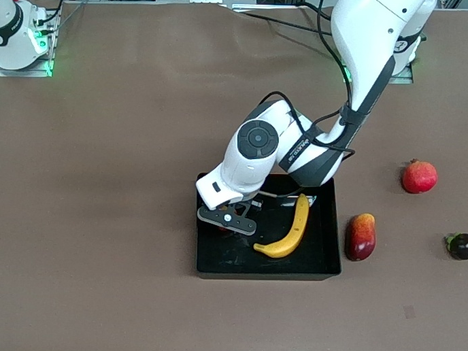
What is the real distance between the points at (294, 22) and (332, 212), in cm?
61.6
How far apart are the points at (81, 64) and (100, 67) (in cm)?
5.8
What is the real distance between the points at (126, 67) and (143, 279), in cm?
61.4
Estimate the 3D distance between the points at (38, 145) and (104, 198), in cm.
24.0
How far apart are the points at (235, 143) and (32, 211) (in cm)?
61.9
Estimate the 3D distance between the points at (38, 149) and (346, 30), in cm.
82.9
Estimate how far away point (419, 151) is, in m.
1.18
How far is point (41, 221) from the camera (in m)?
1.12
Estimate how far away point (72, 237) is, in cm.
110.5
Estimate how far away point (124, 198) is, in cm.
114.0
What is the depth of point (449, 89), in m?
1.24
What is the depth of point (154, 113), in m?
1.22
